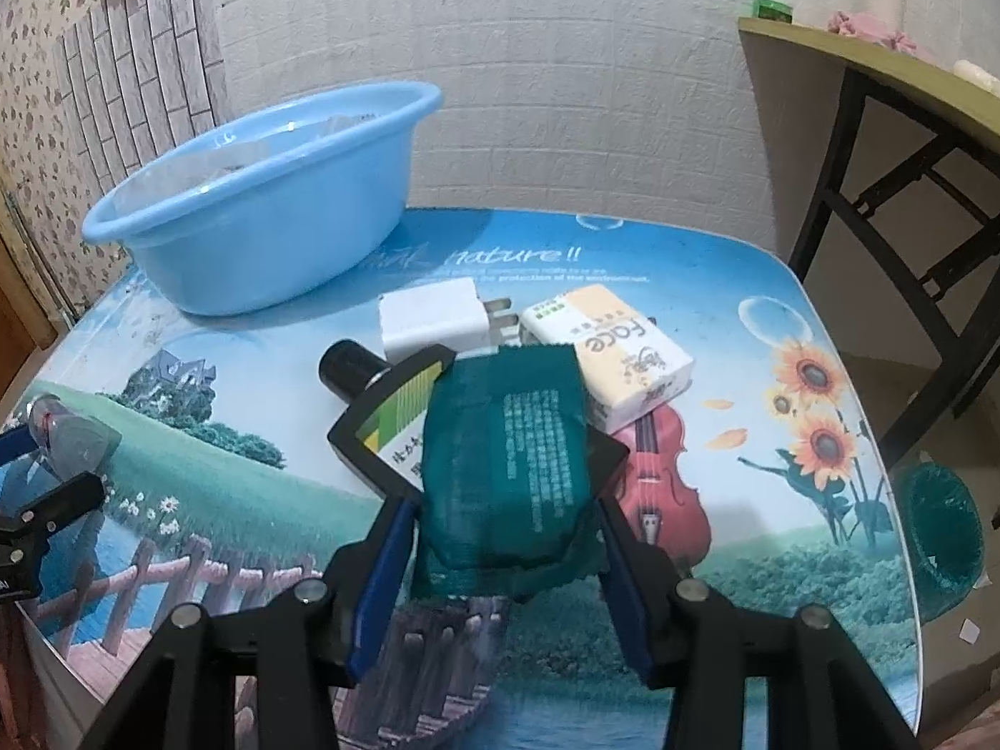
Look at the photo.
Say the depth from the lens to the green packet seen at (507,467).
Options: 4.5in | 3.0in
4.5in
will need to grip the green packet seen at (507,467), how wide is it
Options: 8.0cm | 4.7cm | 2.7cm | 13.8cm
4.7cm
